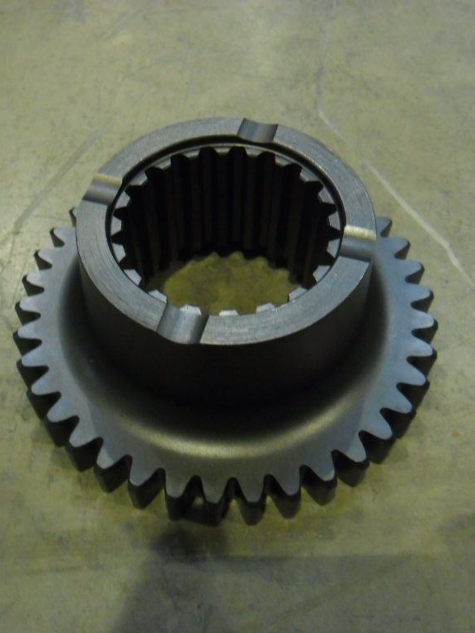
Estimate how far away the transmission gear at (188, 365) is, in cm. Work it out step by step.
Opposite edges: (19, 318), (436, 321)
Real size ≈ 14.3 cm
Size in pixels = √((436 - 19)² + (321 - 318)²) = 417 px
Focal length ≈ 660 px
Depth = focal length · real size / size in pixels = 660 · 14.3 / 417 = 22.6 cm
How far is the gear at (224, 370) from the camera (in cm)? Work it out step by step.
Opposite edges: (13, 336), (435, 333)
Real size ≈ 14.5 cm
Size in pixels = √((435 - 13)² + (336 - 333)²) = 422 px
Depth = focal length · real size / size in pixels = 660 · 14.5 / 422 = 22.7 cm
